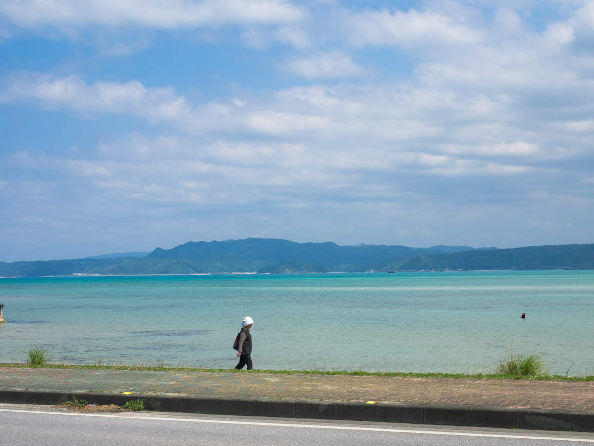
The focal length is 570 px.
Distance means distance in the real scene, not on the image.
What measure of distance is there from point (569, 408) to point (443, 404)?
172 centimetres

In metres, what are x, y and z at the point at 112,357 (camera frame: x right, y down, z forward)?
(-7.37, 5.35, 22.64)

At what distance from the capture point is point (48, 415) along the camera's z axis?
8656mm

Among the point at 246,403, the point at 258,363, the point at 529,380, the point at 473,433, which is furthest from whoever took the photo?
the point at 258,363

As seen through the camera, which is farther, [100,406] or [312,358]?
[312,358]

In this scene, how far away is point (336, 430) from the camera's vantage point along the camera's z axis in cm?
770

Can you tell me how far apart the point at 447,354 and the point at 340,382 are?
12.9 m

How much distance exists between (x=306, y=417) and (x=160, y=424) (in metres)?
2.14

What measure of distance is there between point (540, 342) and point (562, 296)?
4697cm

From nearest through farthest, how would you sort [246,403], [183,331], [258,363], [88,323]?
[246,403]
[258,363]
[183,331]
[88,323]

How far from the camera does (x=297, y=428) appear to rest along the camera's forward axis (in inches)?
308

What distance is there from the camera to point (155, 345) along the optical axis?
26969mm

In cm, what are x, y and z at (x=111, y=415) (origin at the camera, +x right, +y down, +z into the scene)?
(-284, 294, 869)

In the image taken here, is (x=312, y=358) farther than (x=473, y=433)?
Yes

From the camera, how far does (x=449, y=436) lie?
287 inches

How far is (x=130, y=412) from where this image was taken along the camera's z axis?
29.1 ft

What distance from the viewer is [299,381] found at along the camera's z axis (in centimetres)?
1054

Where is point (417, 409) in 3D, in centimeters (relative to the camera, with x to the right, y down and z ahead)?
(173, 268, 817)

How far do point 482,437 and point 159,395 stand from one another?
501 cm

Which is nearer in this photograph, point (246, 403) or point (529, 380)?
point (246, 403)

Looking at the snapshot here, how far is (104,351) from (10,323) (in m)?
19.9

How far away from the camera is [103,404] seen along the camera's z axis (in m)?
9.34

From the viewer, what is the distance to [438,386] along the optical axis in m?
9.86
